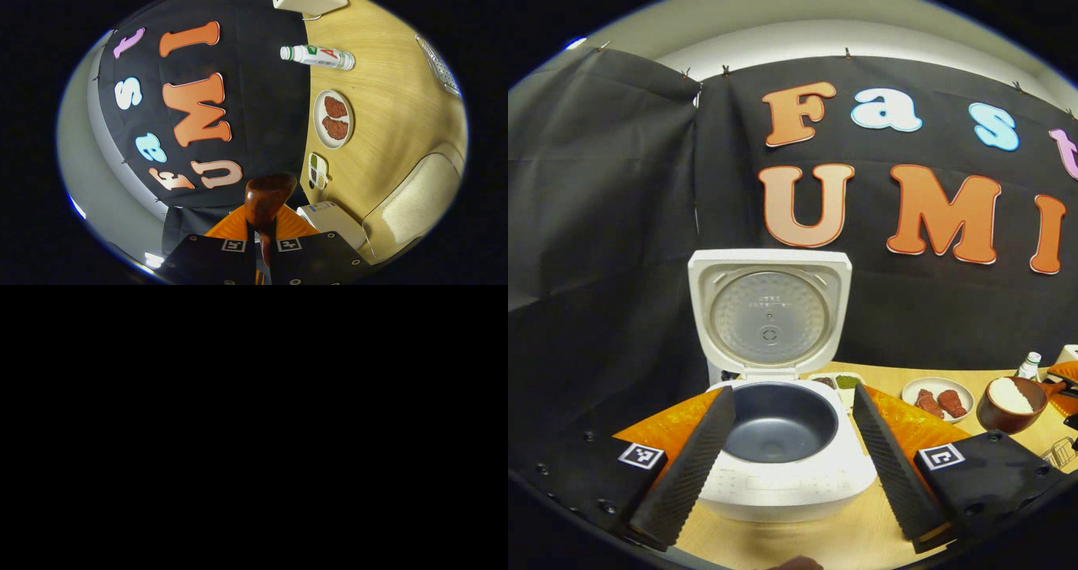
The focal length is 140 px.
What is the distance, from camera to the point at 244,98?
0.577 meters

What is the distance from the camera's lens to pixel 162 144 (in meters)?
0.650

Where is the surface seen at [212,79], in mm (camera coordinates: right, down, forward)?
(-178, -297, 503)

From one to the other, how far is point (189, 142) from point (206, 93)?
0.299 m

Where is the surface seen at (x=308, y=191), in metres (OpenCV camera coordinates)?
(0.338, 0.352, 0.769)

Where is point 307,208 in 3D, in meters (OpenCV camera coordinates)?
(0.176, 0.249, 0.386)

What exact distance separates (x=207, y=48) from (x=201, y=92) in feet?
0.753

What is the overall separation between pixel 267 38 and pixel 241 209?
2.088ft

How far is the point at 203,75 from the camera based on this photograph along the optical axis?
0.485m

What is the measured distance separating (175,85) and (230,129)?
0.358m

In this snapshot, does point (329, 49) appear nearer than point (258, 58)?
Yes

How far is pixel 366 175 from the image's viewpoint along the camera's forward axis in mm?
276

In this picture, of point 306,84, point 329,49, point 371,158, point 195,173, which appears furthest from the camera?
point 195,173

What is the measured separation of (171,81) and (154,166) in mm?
614

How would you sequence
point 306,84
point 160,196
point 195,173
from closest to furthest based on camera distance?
1. point 306,84
2. point 195,173
3. point 160,196

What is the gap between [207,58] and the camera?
443 mm

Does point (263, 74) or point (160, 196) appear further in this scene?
point (160, 196)

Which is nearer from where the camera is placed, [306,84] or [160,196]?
[306,84]

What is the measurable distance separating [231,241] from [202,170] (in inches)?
31.03

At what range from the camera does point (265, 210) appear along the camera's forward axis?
83 millimetres

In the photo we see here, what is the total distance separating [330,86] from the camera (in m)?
0.382

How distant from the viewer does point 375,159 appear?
24.0 centimetres

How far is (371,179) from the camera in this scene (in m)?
0.254
